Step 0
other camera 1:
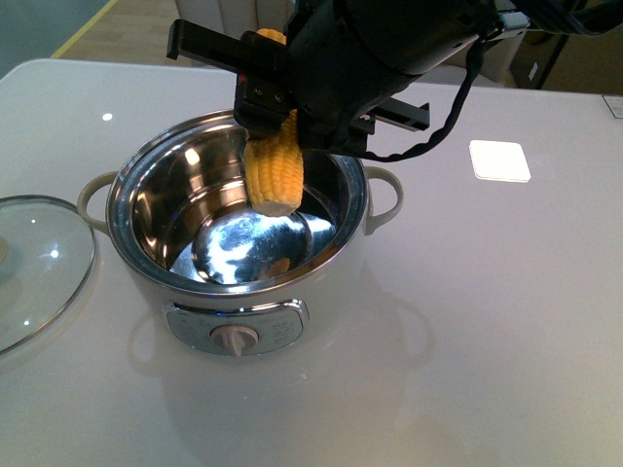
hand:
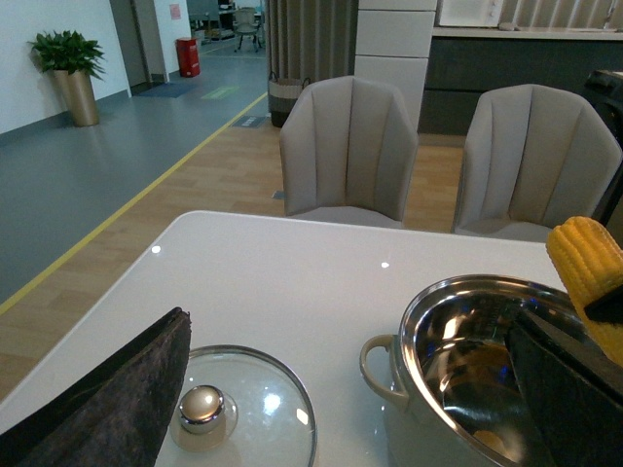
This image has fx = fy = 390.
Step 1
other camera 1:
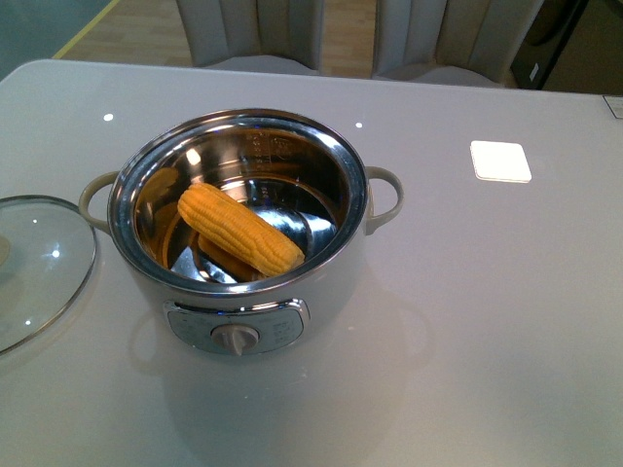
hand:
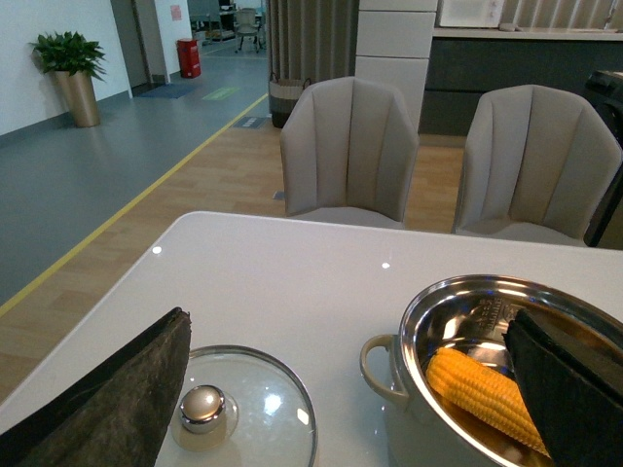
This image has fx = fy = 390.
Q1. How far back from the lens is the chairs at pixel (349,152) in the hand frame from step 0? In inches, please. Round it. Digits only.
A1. 57

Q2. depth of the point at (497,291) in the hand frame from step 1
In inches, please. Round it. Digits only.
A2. 17

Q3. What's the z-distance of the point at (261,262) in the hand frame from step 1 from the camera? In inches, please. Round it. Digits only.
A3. 29

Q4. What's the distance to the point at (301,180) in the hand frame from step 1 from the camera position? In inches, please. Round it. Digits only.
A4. 57

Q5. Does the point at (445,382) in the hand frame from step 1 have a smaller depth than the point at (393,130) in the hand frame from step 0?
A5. Yes

